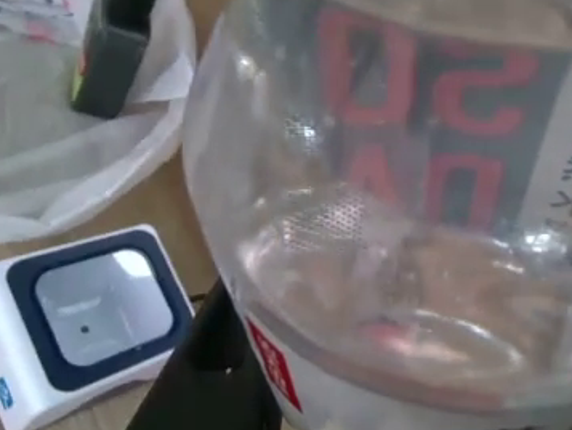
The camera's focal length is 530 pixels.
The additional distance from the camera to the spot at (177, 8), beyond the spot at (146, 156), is 0.06 m.
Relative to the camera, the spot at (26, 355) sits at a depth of 0.32 m.
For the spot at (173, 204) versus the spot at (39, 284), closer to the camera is the spot at (39, 284).
